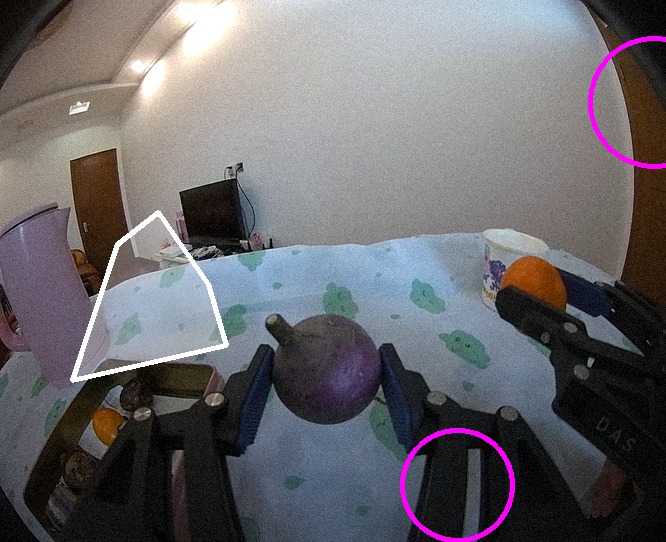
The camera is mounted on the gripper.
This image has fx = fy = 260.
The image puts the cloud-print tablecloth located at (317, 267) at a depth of 0.357 metres.
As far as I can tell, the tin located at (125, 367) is 0.185 metres from the camera.
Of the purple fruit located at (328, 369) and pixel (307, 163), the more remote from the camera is pixel (307, 163).
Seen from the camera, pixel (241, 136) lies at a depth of 1.491 metres.
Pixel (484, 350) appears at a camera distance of 0.225 metres.
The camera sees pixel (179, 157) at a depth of 1.899 metres.
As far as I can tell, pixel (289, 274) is 0.352 metres from the camera.
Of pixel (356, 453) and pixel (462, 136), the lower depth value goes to pixel (356, 453).
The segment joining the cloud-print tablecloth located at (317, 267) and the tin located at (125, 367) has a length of 0.276 metres.
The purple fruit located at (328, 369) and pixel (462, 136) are 1.255 metres apart.
